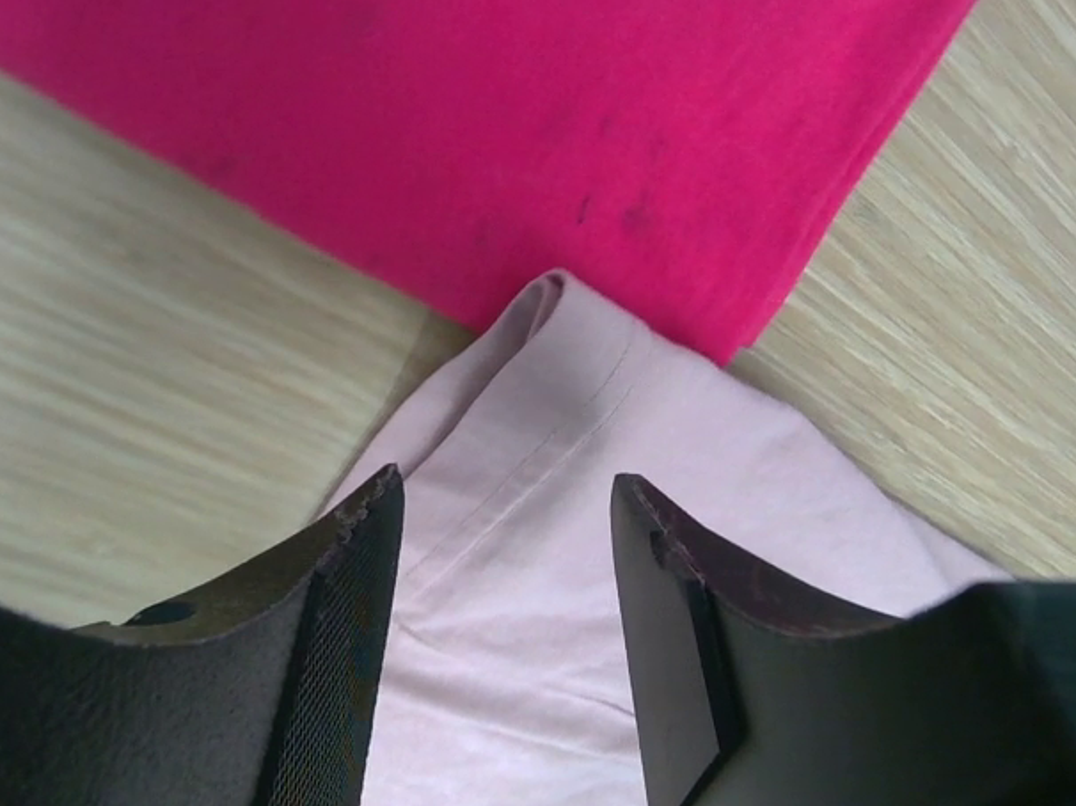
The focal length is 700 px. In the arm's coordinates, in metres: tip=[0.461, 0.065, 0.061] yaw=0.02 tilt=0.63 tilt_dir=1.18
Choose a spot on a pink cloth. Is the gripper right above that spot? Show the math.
Pink cloth: at (661, 135)
Going straight down, the gripper lands at: (478, 432)
Gap right in the picture ≈ 0.042 m
Gap up in the picture ≈ 0.071 m
Picture right, in the arm's axes = (cos(yaw), sin(yaw)) = (cos(0.02), sin(0.02)) = (1.000, 0.020)
Picture up, in the arm's axes = (-sin(yaw), cos(yaw)) = (-0.020, 1.000)
Move = gap right × picture right + gap up × picture up = 0.042 × (1.000, 0.020) + 0.071 × (-0.020, 1.000) = (0.041, 0.072) m
New position = tip + move = (0.461, 0.065) + (0.041, 0.072) = (0.502, 0.137) m
Length of the move = √(0.041² + 0.072²) = 0.083 m
Lined up (within 0.02 m)? 0.083 ≥ 0.02, so no
